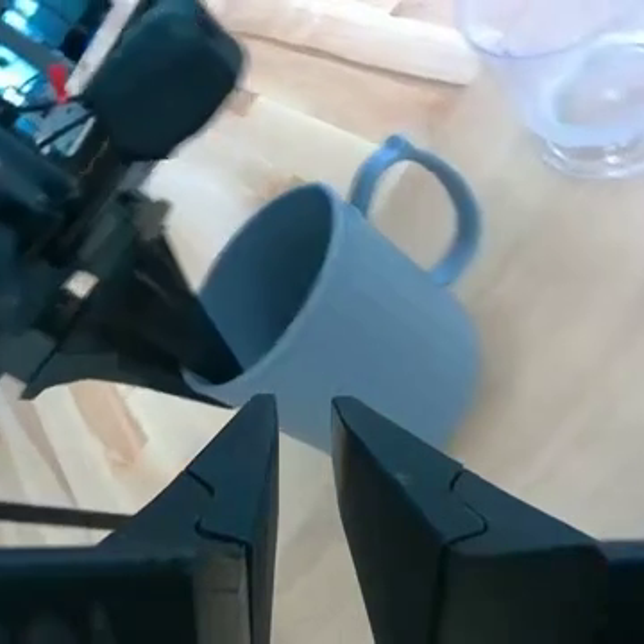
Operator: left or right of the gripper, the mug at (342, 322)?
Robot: Right.
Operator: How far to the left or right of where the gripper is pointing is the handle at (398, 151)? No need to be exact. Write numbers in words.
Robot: Right four centimetres.
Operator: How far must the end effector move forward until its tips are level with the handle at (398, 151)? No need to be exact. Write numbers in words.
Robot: Twelve centimetres.
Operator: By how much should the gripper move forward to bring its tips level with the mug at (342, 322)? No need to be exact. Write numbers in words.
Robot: Seven centimetres.
